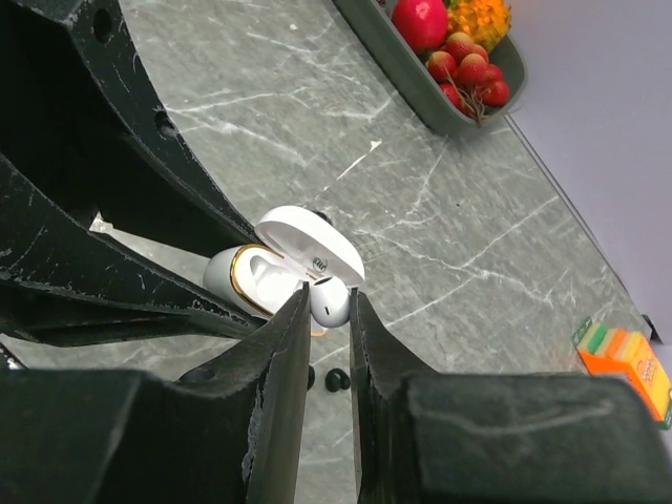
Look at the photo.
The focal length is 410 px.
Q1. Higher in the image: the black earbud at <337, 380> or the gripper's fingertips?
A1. The gripper's fingertips.

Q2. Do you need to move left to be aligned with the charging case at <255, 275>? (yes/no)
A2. Yes.

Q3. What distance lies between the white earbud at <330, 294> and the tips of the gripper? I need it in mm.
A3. 7

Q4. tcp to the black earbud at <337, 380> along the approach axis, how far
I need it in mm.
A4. 79

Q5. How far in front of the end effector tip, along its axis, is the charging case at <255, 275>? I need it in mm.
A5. 7

